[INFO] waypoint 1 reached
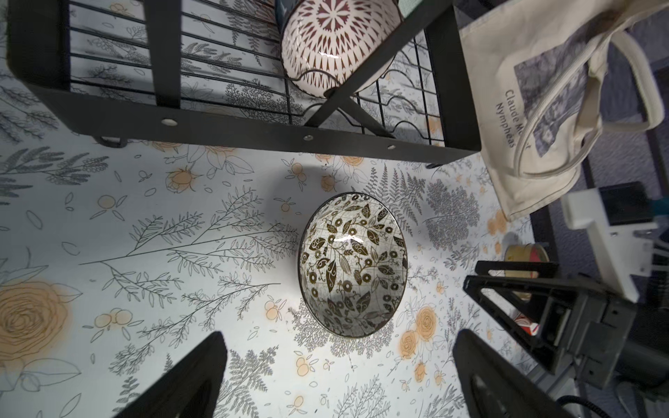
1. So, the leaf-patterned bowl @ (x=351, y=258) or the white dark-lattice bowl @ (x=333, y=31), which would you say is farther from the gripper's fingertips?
white dark-lattice bowl
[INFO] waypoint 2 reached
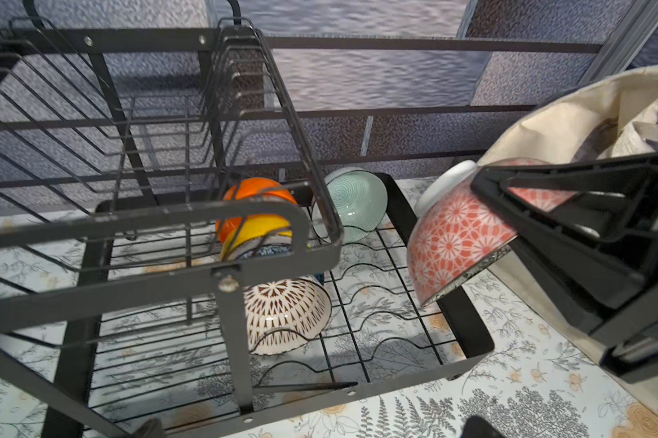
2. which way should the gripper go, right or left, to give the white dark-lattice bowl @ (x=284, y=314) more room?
right
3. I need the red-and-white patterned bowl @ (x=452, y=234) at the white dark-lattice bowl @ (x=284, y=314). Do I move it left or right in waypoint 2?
left
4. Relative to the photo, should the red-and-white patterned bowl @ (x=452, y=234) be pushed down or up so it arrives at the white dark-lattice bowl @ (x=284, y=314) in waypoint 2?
down
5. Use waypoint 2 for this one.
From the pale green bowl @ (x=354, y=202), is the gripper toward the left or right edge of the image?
left
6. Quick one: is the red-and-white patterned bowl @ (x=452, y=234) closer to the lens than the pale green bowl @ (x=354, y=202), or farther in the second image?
closer
